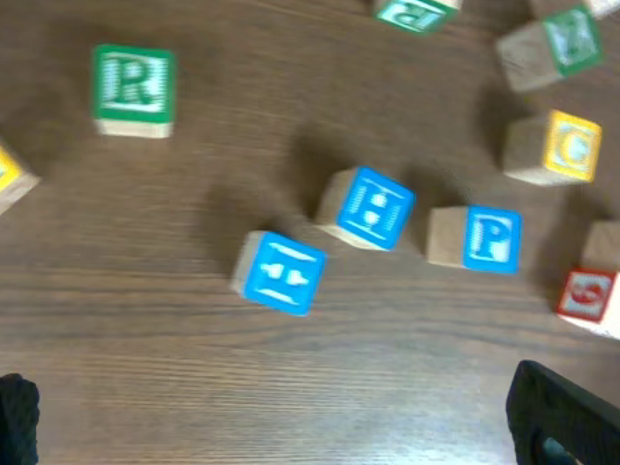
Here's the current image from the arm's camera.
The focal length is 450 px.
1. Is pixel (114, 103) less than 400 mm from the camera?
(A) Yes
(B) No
(A) Yes
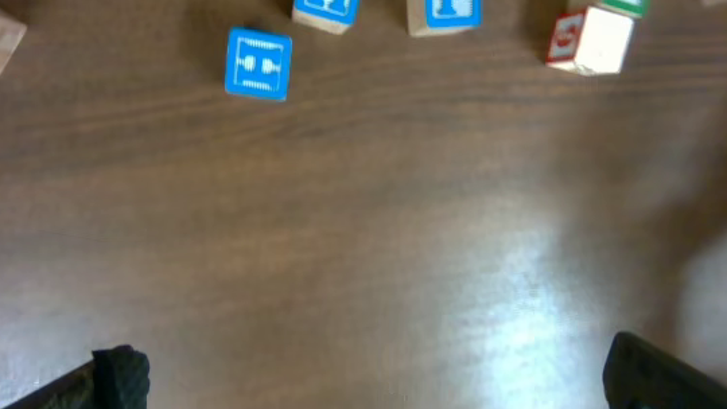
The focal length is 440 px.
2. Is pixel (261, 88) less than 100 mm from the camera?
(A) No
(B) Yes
(A) No
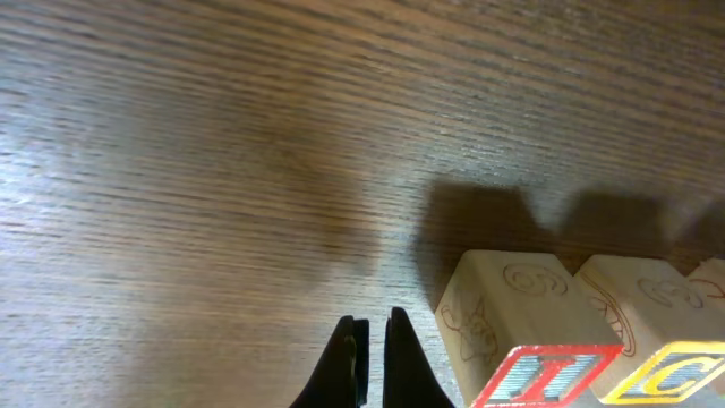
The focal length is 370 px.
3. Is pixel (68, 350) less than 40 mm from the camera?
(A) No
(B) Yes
(A) No
